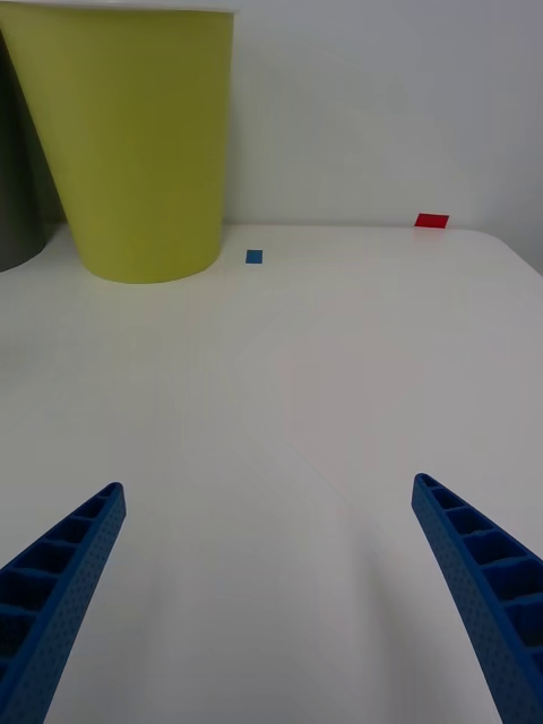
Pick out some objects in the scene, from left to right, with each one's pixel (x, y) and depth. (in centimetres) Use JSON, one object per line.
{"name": "yellow bucket", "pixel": [129, 108], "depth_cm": 34.8}
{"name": "blue square sticker", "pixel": [252, 256], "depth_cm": 51.8}

